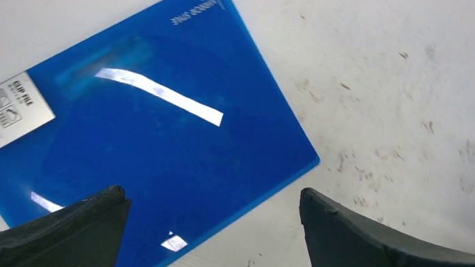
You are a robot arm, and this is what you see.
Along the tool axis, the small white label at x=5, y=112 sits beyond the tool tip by 12.9 cm.
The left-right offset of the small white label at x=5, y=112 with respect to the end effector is 20.6 cm left.
